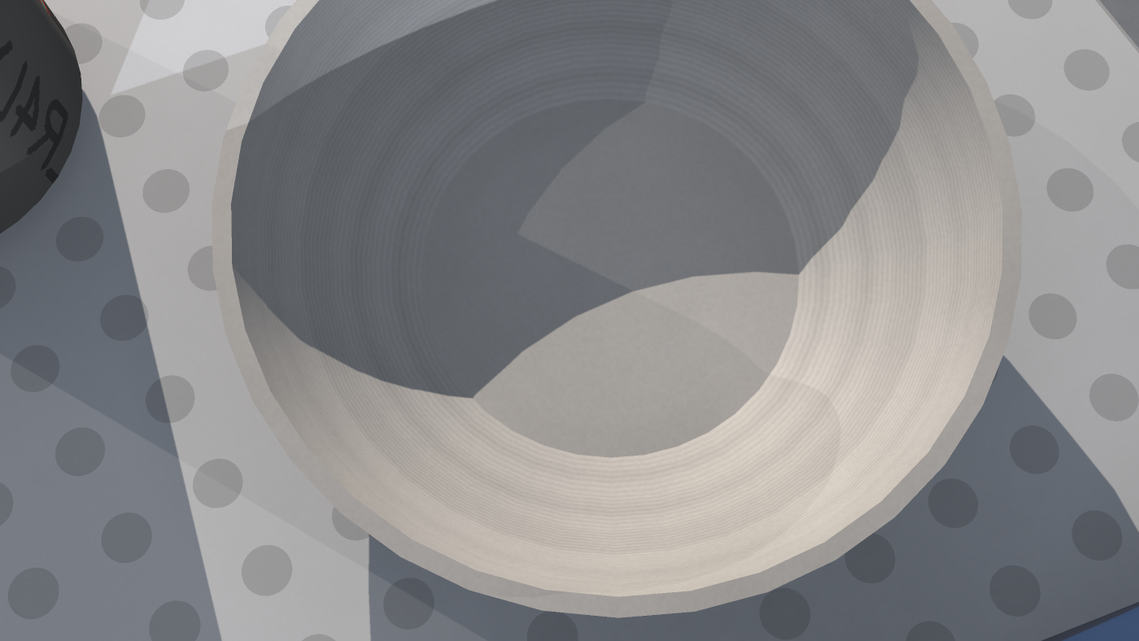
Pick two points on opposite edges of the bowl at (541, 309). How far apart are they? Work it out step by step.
Real span ≈ 12.2 cm
Endpoints: (220, 309), (1014, 309)
Apparent span = 1014 - 220 = 794 px
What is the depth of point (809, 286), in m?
0.25
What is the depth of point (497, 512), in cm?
23.0
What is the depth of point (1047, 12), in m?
0.27
